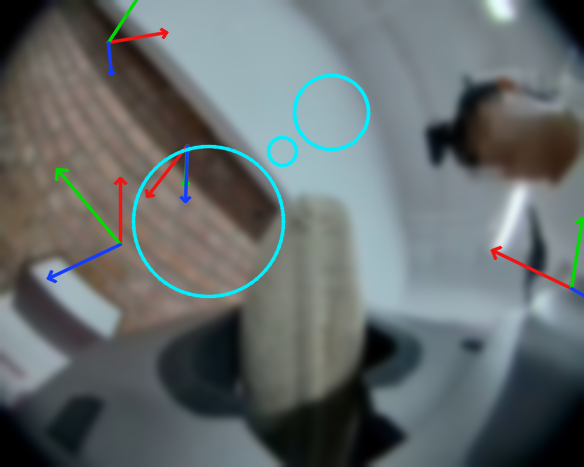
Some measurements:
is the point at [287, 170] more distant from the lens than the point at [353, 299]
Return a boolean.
true
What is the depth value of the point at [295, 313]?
around 2.8 in
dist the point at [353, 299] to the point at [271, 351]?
around 2.0 in
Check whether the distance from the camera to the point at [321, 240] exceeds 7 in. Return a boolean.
false
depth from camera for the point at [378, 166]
around 39.7 in
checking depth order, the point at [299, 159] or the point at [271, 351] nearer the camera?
the point at [271, 351]
